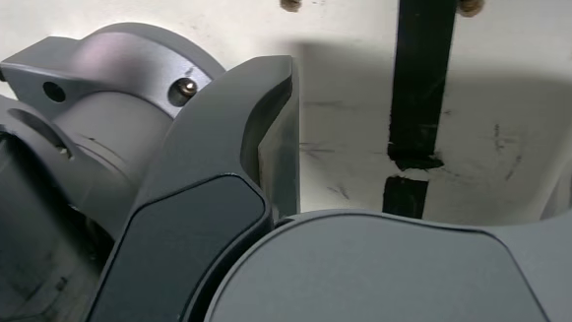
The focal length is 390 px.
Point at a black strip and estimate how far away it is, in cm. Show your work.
Position in the image: (420, 70)
Edges: (393, 68), (446, 72)
Size in the image = sqrt((446 - 393)**2 + (72 - 68)**2) = 53 px
True size ~ 1.9 cm
Depth = focal length * true size / size in the image = 390 * 1.9 / 53 = 14.0 cm
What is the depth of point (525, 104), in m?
0.140
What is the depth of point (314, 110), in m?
0.169
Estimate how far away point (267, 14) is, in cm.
14.9
